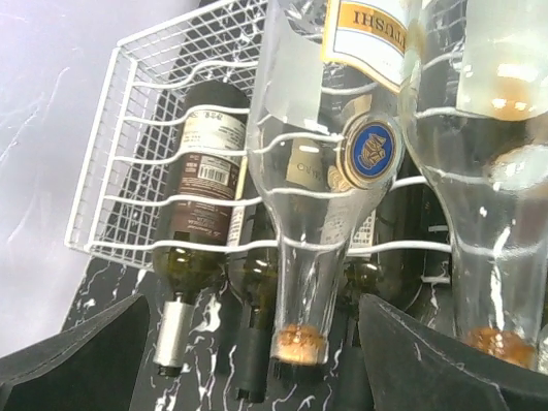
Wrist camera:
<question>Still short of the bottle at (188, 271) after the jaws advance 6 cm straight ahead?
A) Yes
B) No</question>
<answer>A)</answer>
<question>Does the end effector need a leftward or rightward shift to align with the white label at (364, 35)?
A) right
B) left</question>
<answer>A)</answer>
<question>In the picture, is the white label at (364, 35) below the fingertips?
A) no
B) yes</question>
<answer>A)</answer>
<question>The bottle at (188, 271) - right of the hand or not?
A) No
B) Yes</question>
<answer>A)</answer>
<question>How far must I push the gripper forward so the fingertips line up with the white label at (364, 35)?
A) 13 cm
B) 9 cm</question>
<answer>A)</answer>
